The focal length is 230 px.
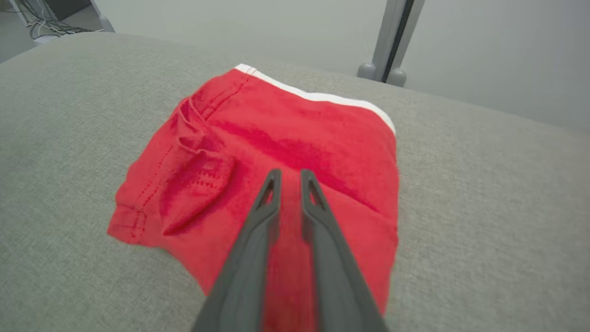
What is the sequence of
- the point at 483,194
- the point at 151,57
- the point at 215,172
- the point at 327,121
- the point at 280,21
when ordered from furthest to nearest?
1. the point at 280,21
2. the point at 151,57
3. the point at 483,194
4. the point at 327,121
5. the point at 215,172

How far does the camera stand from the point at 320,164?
0.129m

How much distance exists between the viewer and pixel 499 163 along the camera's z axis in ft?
0.624

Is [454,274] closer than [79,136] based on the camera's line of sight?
Yes

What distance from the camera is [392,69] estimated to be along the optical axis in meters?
0.516

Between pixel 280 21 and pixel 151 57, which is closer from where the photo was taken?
pixel 151 57

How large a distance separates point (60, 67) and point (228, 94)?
336 mm

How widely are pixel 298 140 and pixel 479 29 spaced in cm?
48.3

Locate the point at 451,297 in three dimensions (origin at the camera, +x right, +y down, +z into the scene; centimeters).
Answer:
(8.7, 7.4, 12.6)

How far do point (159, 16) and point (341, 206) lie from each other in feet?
2.869

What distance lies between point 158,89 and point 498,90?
1.994 feet

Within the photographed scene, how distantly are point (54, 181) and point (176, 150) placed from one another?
153 mm

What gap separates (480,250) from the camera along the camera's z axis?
142 millimetres

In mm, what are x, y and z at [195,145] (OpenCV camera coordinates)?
(-52, -11, 118)

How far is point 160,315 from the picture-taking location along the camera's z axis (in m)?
0.122

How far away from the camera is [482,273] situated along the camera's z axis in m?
0.134

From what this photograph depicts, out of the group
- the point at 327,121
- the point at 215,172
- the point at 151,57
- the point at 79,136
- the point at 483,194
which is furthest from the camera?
the point at 151,57

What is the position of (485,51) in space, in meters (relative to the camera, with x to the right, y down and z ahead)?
(0.358, -0.216, 0.416)

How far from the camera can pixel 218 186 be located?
112mm

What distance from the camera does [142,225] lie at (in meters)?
0.108

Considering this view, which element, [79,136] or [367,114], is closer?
[367,114]

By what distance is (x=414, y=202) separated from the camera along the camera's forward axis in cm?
16.3

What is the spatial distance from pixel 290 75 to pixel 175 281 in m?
0.248
